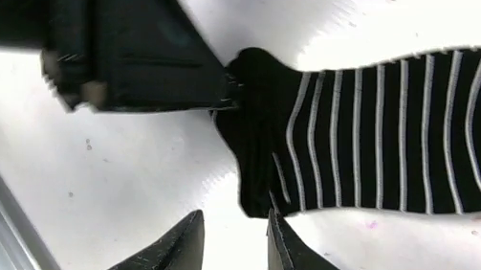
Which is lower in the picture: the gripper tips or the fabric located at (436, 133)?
The gripper tips
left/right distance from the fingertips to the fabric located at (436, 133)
Right 99 millimeters
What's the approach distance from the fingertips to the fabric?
55 millimeters
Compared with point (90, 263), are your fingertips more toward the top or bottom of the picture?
Top
